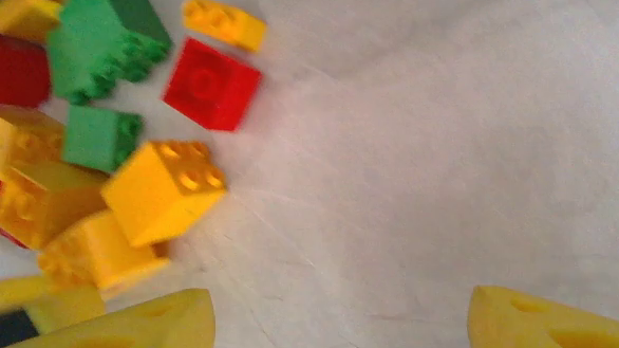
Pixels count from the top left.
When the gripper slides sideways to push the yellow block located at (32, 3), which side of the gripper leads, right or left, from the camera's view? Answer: left
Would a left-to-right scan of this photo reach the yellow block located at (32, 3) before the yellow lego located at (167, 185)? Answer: yes
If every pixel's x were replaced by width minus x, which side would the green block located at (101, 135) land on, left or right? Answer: right
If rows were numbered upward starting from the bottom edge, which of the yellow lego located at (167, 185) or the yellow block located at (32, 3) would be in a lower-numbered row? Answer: the yellow lego
